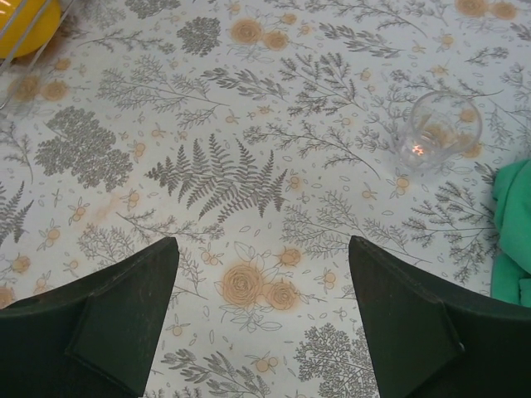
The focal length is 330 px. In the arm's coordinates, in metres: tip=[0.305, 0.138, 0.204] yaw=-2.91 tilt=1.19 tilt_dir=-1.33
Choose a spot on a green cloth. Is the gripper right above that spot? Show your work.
Green cloth: at (511, 271)
Spot straight below the gripper: (272, 279)
Offset right in the image: about 0.229 m
Offset up in the image: about 0.005 m
Image right, in the arm's axes = (cos(yaw), sin(yaw)) = (cos(-2.91), sin(-2.91)) = (-0.973, -0.230)
Image up, in the arm's axes = (-sin(yaw), cos(yaw)) = (0.230, -0.973)
Move = offset right * image right + offset up * image up = 0.229 * (-0.973, -0.230) + 0.005 * (0.230, -0.973) = (-0.222, -0.058) m
New position = tip + move = (0.305, 0.138) + (-0.222, -0.058) = (0.083, 0.080) m
Distance to move = sqrt((-0.222)^2 + (-0.058)^2) = 0.229 m
Lined up (within 0.02 m)? 0.229 >= 0.02, so no
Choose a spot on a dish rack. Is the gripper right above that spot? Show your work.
Dish rack: at (28, 70)
Spot straight below the gripper: (272, 279)
Offset right in the image: about -0.307 m
Offset up in the image: about 0.258 m
Image right, in the arm's axes = (cos(yaw), sin(yaw)) = (cos(-2.91), sin(-2.91)) = (-0.973, -0.230)
Image up, in the arm's axes = (-sin(yaw), cos(yaw)) = (0.230, -0.973)
Move = offset right * image right + offset up * image up = -0.307 * (-0.973, -0.230) + 0.258 * (0.230, -0.973) = (0.358, -0.180) m
New position = tip + move = (0.305, 0.138) + (0.358, -0.180) = (0.663, -0.042) m
Distance to move = sqrt(0.358^2 + (-0.180)^2) = 0.401 m
Lined up (within 0.02 m)? 0.401 >= 0.02, so no
